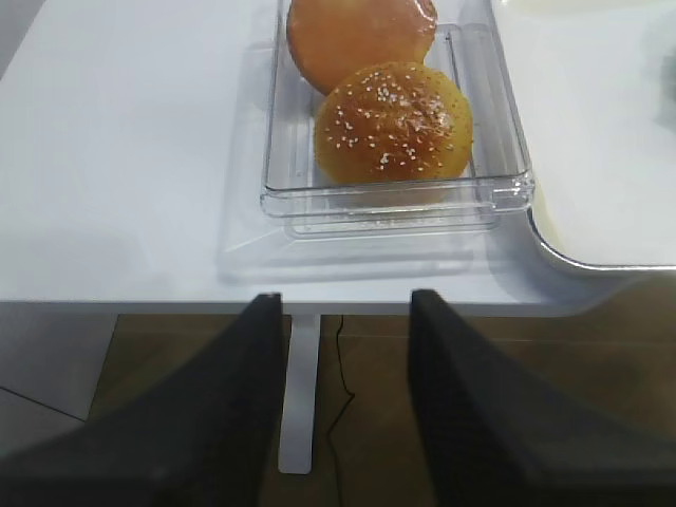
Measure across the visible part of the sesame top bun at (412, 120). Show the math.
True size ≈ 9.0 cm
Endpoints: (315, 126), (471, 117)
Size in the image = √((471 - 315)² + (126 - 117)²) = 156 px
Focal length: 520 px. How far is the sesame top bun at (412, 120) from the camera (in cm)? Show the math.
Depth = focal length × true size / size in the image = 520 × 9.0 / 156 = 30.0 cm
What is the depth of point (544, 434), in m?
0.062
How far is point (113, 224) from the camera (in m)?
0.325
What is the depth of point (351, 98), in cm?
29.8
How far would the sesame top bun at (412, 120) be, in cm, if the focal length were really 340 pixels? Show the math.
Depth = focal length × true size / size in the image = 340 × 9.0 / 156 = 19.6 cm
